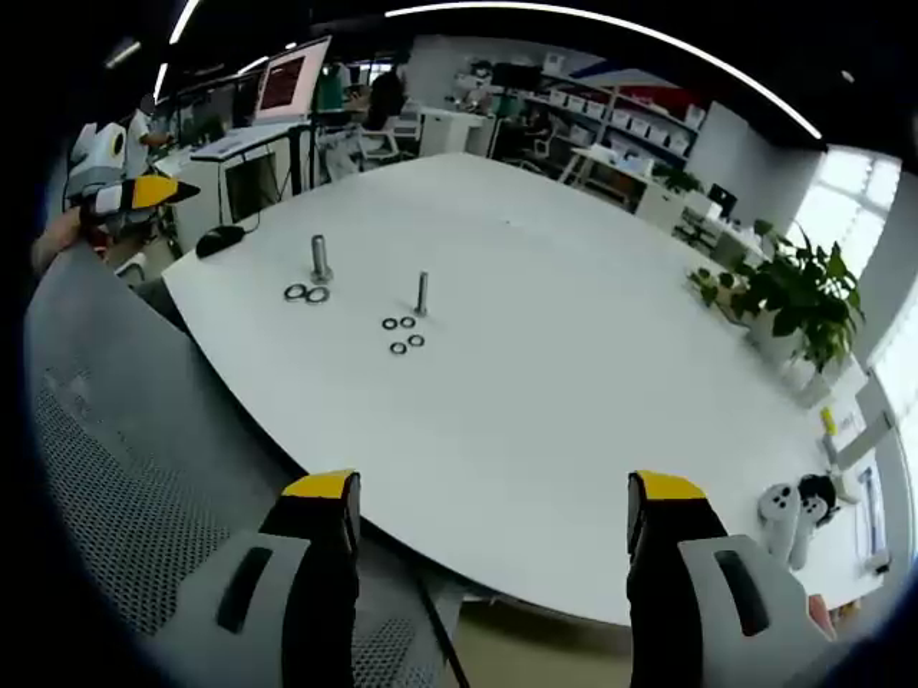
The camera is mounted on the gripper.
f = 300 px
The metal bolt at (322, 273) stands 64mm high.
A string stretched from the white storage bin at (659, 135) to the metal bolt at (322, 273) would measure 5586mm.
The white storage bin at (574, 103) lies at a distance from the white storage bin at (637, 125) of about 1193mm.
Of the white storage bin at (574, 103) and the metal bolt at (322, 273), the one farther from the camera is the white storage bin.
